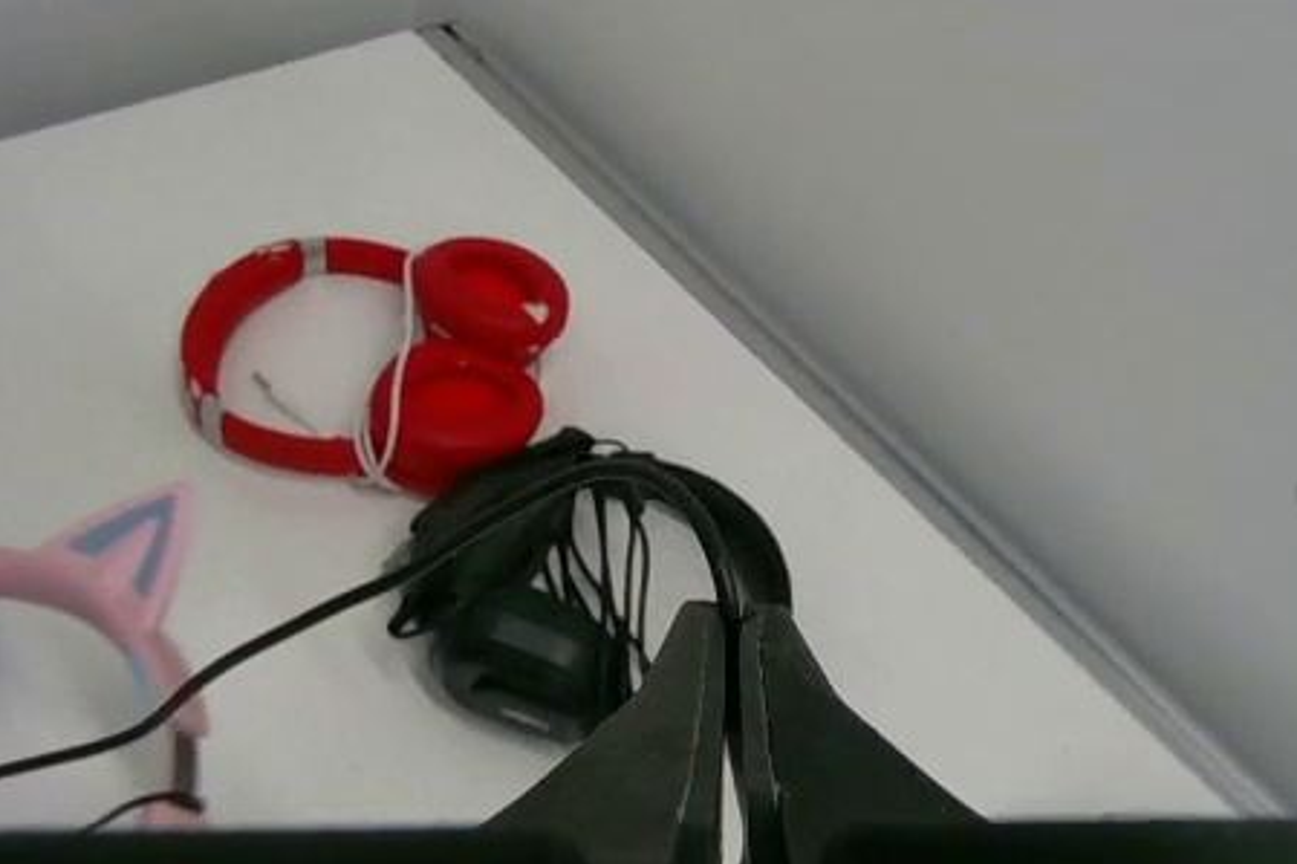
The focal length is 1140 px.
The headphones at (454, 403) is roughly 18.2cm across.
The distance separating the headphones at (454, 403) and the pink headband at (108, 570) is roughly 24.6cm.
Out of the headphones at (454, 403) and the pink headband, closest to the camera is the pink headband.
